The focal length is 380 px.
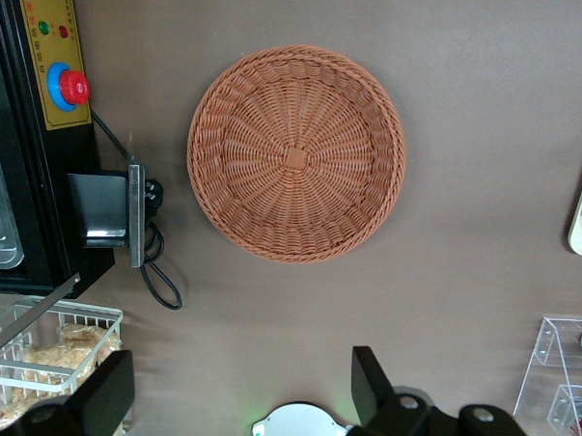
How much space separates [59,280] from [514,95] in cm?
66.6

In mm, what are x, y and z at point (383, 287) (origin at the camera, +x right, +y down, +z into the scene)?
(155, 117, 620)

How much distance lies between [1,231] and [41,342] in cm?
30.7

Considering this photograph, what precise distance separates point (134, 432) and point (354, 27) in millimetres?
860

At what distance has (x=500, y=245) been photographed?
1.906 feet

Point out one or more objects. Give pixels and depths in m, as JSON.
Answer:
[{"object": "basket", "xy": [295, 152], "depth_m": 0.538}]

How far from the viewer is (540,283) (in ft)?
1.96

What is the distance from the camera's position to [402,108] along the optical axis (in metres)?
0.52

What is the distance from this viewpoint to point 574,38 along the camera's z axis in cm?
47.9

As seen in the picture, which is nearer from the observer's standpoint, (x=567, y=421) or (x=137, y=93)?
(x=137, y=93)

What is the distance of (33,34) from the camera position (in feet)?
1.40

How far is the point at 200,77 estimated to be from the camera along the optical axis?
20.75 inches

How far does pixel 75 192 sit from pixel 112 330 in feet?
0.84

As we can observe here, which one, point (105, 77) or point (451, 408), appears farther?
point (451, 408)

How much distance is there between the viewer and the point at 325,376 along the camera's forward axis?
0.69m

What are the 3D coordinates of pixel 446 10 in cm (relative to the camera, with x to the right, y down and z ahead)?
(20.0, -26.7, 47.8)

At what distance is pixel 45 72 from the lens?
44.5 centimetres
